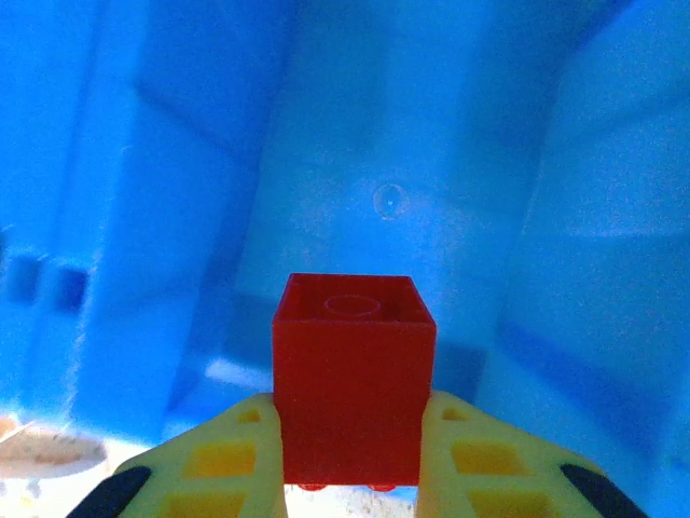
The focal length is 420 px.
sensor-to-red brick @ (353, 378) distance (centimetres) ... 8.1
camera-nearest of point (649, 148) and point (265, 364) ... point (649, 148)
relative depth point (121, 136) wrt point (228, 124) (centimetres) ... -5.5
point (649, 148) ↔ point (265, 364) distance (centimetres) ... 17.2
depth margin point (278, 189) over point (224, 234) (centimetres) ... 2.8
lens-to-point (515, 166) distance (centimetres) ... 19.6
